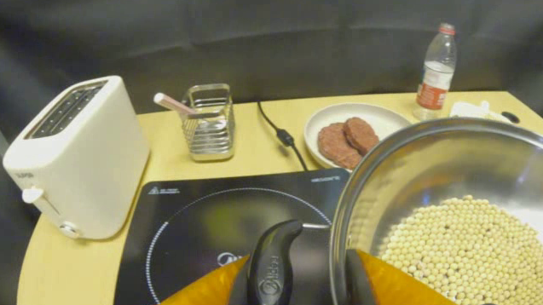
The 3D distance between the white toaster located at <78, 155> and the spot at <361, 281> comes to 32.1 cm.
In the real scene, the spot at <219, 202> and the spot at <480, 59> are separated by 74.4 cm, point to point.
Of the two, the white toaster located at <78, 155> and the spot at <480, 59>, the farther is the spot at <480, 59>.
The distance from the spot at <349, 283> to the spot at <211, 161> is 38.1 cm.
